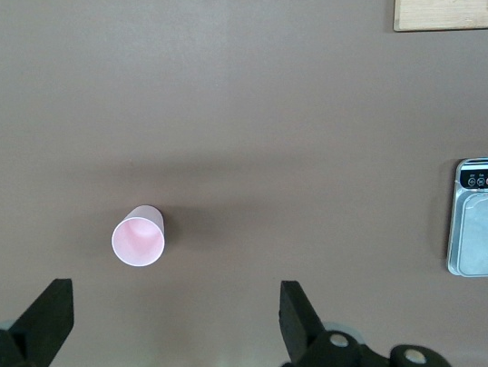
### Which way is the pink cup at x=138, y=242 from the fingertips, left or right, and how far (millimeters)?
Looks like 90 millimeters left.

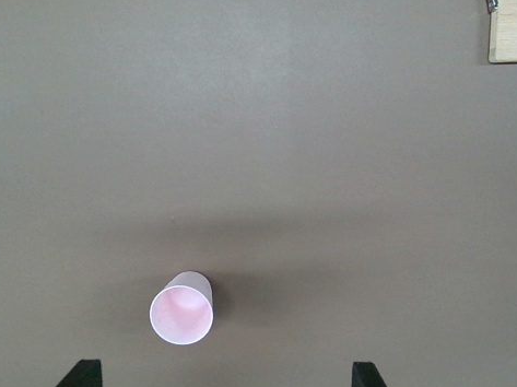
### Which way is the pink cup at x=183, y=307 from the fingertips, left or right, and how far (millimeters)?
Looks like 90 millimeters left.

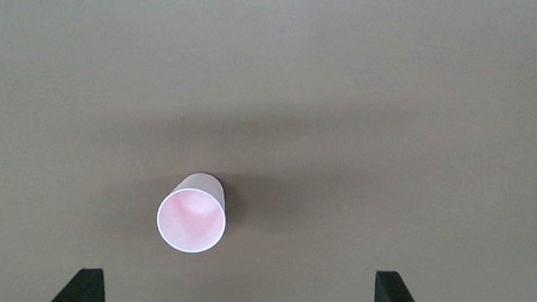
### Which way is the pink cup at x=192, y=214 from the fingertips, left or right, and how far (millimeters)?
Looks like 89 millimeters left.

